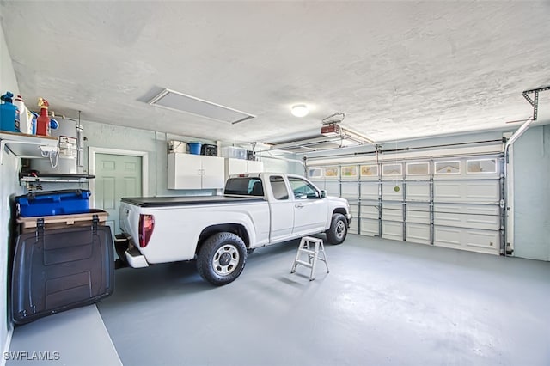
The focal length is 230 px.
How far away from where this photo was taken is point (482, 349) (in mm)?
2035

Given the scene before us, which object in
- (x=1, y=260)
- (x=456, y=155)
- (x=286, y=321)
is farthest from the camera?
(x=456, y=155)

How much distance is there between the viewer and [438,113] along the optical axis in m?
3.90

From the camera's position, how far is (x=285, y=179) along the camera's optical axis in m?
4.36

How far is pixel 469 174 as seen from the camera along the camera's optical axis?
17.8ft

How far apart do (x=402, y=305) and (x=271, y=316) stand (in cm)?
158

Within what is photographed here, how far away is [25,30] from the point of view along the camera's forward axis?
1.72m

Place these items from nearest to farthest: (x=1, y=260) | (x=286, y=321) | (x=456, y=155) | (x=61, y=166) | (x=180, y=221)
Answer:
(x=1, y=260), (x=286, y=321), (x=180, y=221), (x=61, y=166), (x=456, y=155)

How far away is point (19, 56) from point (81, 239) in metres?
1.81

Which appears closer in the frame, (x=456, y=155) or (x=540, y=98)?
(x=540, y=98)

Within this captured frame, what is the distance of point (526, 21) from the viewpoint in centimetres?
165

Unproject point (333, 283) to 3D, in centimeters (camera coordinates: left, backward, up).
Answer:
(-85, -336, -146)

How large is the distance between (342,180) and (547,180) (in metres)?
4.35

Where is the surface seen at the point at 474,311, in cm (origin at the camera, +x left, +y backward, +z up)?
(-228, -264, -147)

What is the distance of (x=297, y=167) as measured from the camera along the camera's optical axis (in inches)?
346

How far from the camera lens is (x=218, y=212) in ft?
10.5

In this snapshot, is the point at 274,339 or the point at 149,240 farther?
the point at 149,240

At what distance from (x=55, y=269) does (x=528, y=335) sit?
4.70 metres

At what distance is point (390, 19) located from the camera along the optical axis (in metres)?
1.64

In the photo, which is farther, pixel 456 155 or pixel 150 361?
pixel 456 155

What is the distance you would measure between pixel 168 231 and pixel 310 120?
9.88ft

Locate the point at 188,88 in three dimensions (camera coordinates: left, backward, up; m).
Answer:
(1.05, -2.81, 1.14)

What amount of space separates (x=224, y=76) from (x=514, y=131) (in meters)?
5.99
